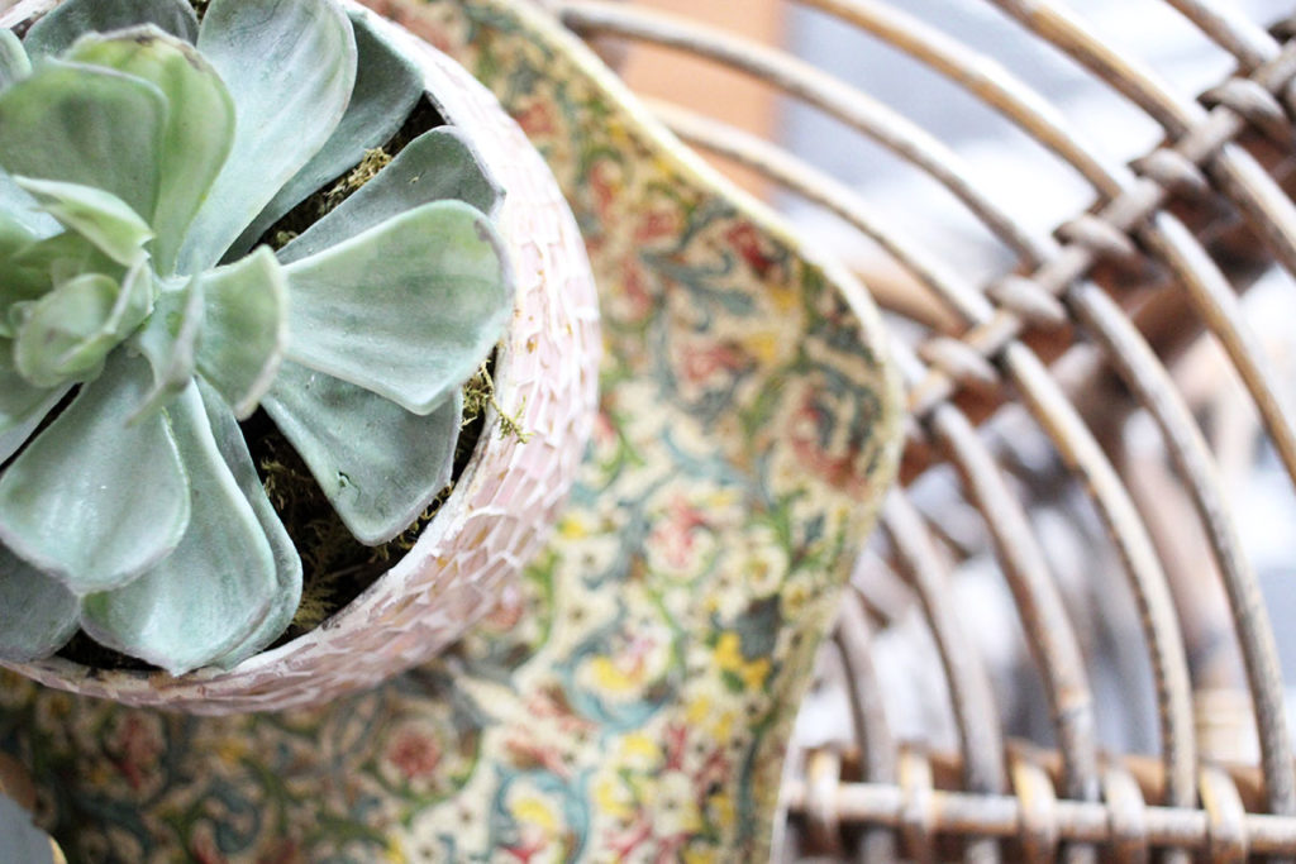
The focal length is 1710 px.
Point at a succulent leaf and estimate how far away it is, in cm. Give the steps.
Location: (196, 569)
Edges: (167, 669), (196, 385)
Size in pixels = sqrt((196 - 167)^2 + (669 - 385)^2) = 285 px
Actual size: about 5.7 cm
Distance = focal length * actual size / size in pixels = 1710 * 5.7 / 285 = 34.2 cm
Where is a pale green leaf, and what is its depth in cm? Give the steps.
Location: (268, 526)
Edges: (214, 391), (276, 638)
Size in pixels = sqrt((276 - 214)^2 + (638 - 391)^2) = 255 px
Actual size: about 5.1 cm
Distance = focal length * actual size / size in pixels = 1710 * 5.1 / 255 = 34.2 cm
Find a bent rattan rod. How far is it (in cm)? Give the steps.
Location: (970, 466)
Edges: (668, 108), (1094, 792)
Size in pixels = sqrt((1094 - 668)^2 + (792 - 108)^2) = 806 px
Actual size: about 23.7 cm
Distance = focal length * actual size / size in pixels = 1710 * 23.7 / 806 = 50.3 cm
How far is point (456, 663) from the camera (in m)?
0.482
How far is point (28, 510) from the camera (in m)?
0.329
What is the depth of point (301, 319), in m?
0.337
